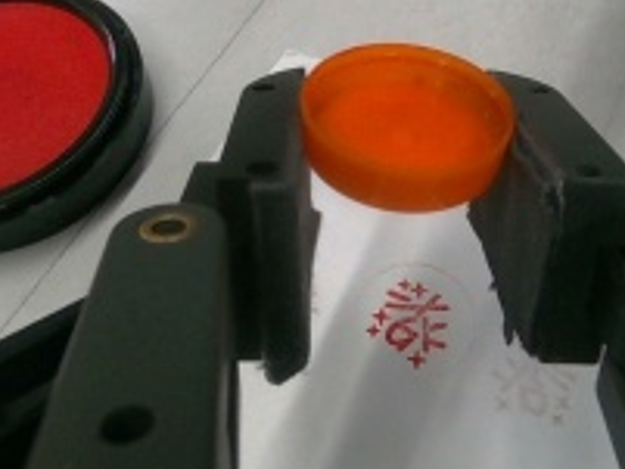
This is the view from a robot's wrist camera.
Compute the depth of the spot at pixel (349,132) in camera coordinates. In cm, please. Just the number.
7.7
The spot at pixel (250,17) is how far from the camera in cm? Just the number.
17.4
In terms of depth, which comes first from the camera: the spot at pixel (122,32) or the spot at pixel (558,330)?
spot at pixel (558,330)
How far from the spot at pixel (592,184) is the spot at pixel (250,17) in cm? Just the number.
12.3
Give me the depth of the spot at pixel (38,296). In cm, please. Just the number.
14.1
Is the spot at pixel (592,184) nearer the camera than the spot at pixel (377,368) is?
yep
